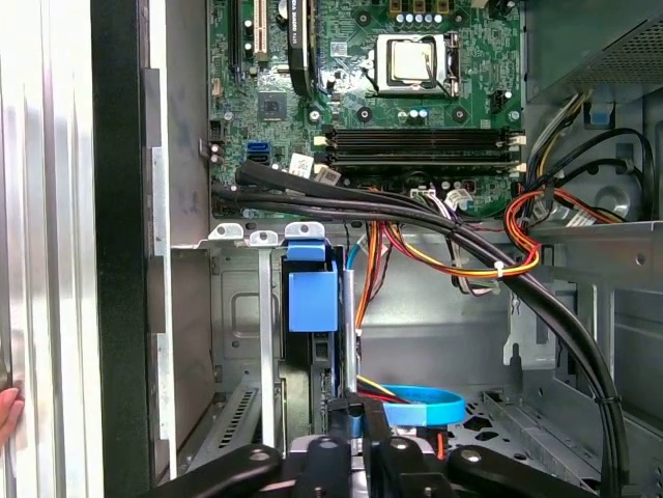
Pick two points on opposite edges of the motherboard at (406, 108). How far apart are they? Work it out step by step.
Real size: about 24.3 cm
Opposite edges: (209, 108), (520, 108)
Apparent size = 520 - 209 = 311 px
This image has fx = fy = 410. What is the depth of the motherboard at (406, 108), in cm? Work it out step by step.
Distance = focal length * real size / apparent size = 410 * 24.3 / 311 = 32.0 cm
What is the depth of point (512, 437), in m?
0.270
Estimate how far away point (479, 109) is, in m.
0.320
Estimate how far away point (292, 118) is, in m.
0.316
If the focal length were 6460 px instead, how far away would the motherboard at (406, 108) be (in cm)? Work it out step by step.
Distance = focal length * real size / apparent size = 6460 * 24.3 / 311 = 504.8 cm
